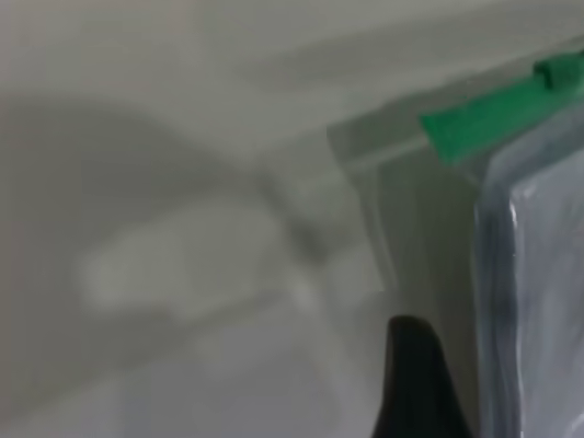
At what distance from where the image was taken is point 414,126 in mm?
190

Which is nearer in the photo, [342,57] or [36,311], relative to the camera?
[36,311]

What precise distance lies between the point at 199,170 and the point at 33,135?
0.037 meters

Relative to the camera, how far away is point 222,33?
0.161 meters

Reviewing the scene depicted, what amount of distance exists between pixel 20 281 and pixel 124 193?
0.093ft

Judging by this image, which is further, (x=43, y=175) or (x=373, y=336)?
(x=373, y=336)

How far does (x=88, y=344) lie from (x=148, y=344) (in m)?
0.013

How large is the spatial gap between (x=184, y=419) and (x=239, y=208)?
5.1cm

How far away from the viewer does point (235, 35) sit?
162 mm

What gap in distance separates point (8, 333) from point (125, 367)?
2.6 cm

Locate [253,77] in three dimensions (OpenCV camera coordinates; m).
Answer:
(-0.009, -0.035, 0.165)

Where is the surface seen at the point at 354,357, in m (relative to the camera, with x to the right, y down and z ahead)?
(0.017, 0.037, 0.181)

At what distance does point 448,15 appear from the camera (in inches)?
7.69

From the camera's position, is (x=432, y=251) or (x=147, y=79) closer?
(x=147, y=79)

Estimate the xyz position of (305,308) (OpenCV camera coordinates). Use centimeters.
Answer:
(0.3, 2.3, 17.4)

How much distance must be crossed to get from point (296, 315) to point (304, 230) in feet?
0.073

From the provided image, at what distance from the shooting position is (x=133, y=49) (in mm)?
152

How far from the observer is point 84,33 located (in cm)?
14.6

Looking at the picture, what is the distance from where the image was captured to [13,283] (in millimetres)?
142

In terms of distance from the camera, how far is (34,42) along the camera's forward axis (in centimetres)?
14.4

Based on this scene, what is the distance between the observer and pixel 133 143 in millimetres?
151
